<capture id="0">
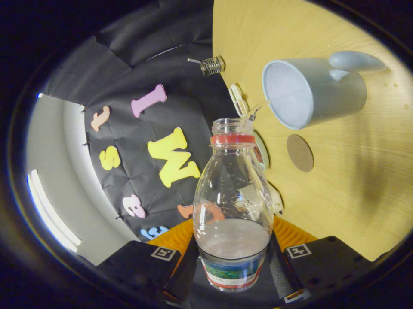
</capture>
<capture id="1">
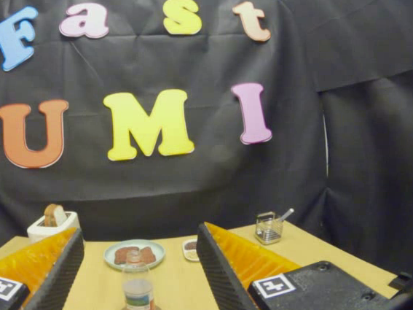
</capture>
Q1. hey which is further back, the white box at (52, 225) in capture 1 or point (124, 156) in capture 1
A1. point (124, 156) in capture 1

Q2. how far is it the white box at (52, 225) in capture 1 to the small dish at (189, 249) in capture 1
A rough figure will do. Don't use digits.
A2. forty-six centimetres

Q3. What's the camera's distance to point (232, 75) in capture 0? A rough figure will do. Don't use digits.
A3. fifty-three centimetres

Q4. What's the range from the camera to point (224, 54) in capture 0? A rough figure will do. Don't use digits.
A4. forty-six centimetres

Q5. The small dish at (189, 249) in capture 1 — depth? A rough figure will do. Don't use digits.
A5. seventy-six centimetres

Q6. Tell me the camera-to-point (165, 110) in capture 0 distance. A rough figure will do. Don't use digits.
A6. eighty-four centimetres

